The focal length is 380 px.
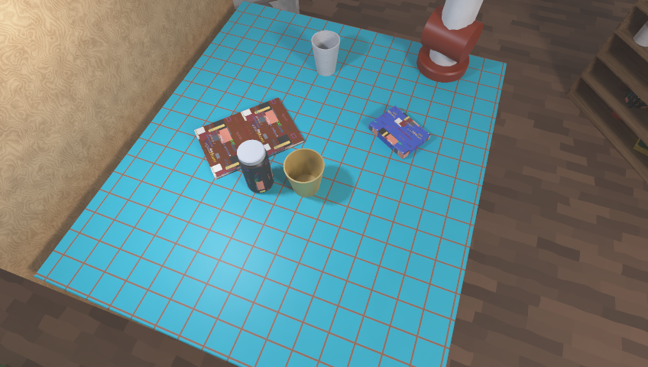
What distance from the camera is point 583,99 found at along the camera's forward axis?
6.679ft

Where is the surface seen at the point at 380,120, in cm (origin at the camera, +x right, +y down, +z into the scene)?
(14.4, -16.0, 96.7)

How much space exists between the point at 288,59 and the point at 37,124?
0.633m

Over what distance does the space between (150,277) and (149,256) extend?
0.048 meters

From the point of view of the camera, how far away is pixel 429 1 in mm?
2470

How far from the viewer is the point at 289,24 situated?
3.885ft

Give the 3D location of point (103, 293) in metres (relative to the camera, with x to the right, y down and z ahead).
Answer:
(-0.451, 0.224, 0.780)

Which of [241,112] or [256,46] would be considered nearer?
[241,112]

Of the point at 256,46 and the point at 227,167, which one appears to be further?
the point at 256,46

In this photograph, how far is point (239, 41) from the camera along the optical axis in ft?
3.770

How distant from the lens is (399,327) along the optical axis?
0.740 m

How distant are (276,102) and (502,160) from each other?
51.58 inches

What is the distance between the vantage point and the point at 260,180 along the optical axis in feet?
2.746

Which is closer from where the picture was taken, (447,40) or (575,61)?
(447,40)

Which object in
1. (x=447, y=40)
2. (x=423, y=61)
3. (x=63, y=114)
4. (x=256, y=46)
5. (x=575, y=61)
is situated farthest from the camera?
(x=575, y=61)

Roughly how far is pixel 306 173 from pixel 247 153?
17.2 cm

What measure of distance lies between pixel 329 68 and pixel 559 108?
1568mm

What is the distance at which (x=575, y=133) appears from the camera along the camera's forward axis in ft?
6.350

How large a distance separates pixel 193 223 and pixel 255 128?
0.284 meters

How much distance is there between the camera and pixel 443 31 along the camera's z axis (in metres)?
0.957

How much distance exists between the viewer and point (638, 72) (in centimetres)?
176.4

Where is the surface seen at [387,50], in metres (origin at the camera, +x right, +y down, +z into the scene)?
(0.188, -0.390, 1.122)

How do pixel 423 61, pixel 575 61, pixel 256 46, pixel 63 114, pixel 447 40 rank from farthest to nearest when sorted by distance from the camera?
pixel 575 61 > pixel 256 46 > pixel 423 61 > pixel 447 40 > pixel 63 114
